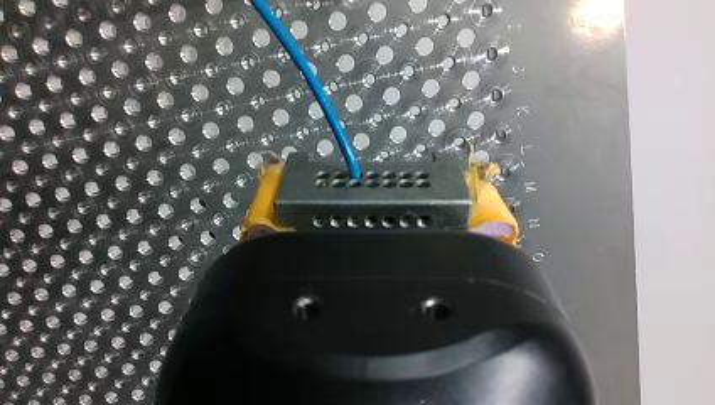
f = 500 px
Which one is more in the foreground, the point at (x=402, y=277) or the grey connector seen at (x=376, y=199)? It's the point at (x=402, y=277).
How far is the point at (x=683, y=377) from me, looking through this camera? In m, please. Estimated at 0.296 meters.
What is the Euclidean distance between the grey connector seen at (x=376, y=199) and the point at (x=112, y=129)? In m, please. Around 0.227 meters, point to point.
Estimate how far from the lens the point at (x=112, y=129) is. In m, please. It's roughly 0.284 meters from the lens.
Quick one: depth of the point at (x=91, y=243)? In m, please. Maybe 0.308 meters.
Please tell me the depth of the point at (x=236, y=270) as seen from the camera. In m, please. Depth: 0.084 meters.
